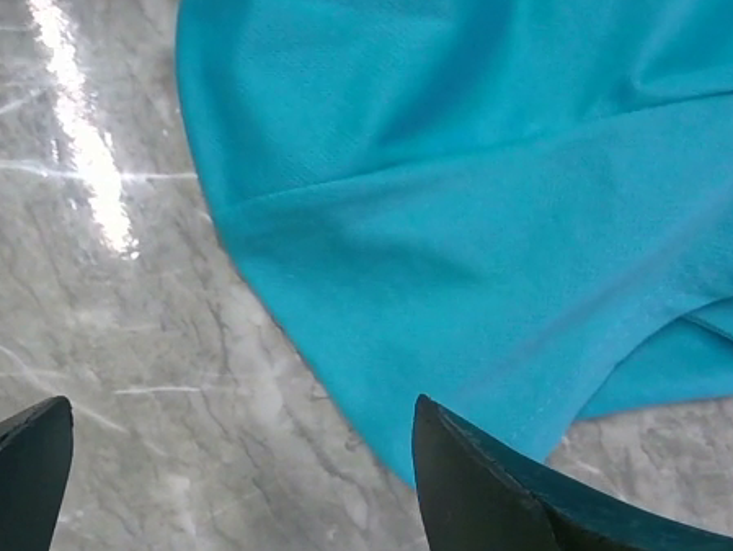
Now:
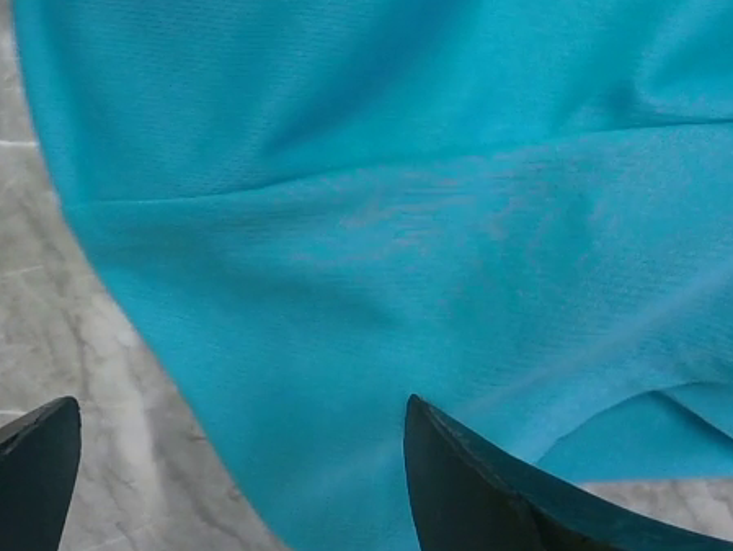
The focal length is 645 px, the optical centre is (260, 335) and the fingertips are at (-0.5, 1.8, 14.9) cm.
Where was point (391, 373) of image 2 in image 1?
[475, 318]
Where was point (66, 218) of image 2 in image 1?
[213, 223]
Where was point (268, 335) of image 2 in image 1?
[373, 300]
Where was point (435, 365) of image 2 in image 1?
[509, 306]
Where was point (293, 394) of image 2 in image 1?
[396, 347]
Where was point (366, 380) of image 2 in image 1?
[455, 327]
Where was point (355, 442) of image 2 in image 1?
[450, 383]
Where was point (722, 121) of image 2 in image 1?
[700, 97]
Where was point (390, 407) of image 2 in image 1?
[477, 350]
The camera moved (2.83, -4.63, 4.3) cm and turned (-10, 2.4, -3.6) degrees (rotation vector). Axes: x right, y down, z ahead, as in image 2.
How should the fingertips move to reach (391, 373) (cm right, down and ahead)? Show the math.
In image 1: (475, 318)
Lens distortion: small
Without the rotation = (475, 318) rotated by (10, -2.4, 3.6) degrees = (453, 218)
Shift in y = 218 − 373 = -155 px
Pixels from centre = 218 − 335 = -117 px
Depth = (focal length × move down − pixels from centre × move ahead) ÷ shift = (645 × (-4.63) − (-117) × 4.3) ÷ (-155) = (-2986.35 − (-503.1)) ÷ (-155) = -2483.25 ÷ (-155) = 16.0 cm
Right of the camera = (x − centre x) × depth ÷ focal length = (391 − 260) × 16.0 ÷ 645 = 3.2 cm
Down from the camera = (y − centre y) × depth ÷ focal length = (373 − 335) × 16.0 ÷ 645 = 0.9 cm
From the fingertips = (right, down, depth) − fingertips = (3.2, 0.9, 16.0) − (-0.5, 1.8, 14.9) = (3.7, -0.9, 1.1) cm
If I closed now, would that point be between the fingertips? maybe
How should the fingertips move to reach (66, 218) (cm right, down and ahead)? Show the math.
In image 1: (213, 223)
Lens distortion: small
Without the rotation = (213, 223) rotated by (10, -2.4, 3.6) degrees = (194, 98)
Shift in x = 194 − 66 = 128 px
Pixels from centre = 194 − 260 = -66 px
Depth = (focal length × move right − pixels from centre × move ahead) ÷ shift = (645 × 2.83 − (-66) × 4.3) ÷ 128 = (1825.35 − (-283.8)) ÷ 128 = 2109.15 ÷ 128 = 16.5 cm
Right of the camera = (x − centre x) × depth ÷ focal length = (66 − 260) × 16.5 ÷ 645 = -5.0 cm
Down from the camera = (y − centre y) × depth ÷ focal length = (218 − 335) × 16.5 ÷ 645 = -3.0 cm
From the fingertips = (right, down, depth) − fingertips = (-5.0, -3.0, 16.5) − (-0.5, 1.8, 14.9) = (-4.5, -4.8, 1.6) cm
If I closed now, would that point be between the fingertips? no
